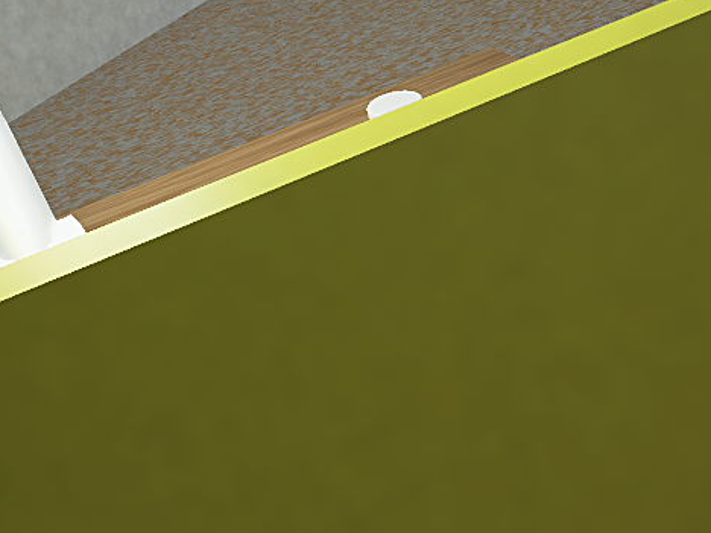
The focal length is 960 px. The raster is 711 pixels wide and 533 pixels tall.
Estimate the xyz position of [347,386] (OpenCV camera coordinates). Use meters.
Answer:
(-0.003, 0.042, 0.332)

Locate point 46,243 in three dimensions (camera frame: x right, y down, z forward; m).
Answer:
(-0.313, -0.023, 0.980)

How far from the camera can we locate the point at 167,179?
154.3 centimetres

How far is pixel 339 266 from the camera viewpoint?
30.9 centimetres

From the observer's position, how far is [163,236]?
279mm

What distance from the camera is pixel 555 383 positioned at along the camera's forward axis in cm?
37.6

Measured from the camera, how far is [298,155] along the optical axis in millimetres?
303

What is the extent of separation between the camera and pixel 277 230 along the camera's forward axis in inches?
11.58

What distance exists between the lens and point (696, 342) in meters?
0.403

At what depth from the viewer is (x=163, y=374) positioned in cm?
29.9

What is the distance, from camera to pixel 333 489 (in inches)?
13.76
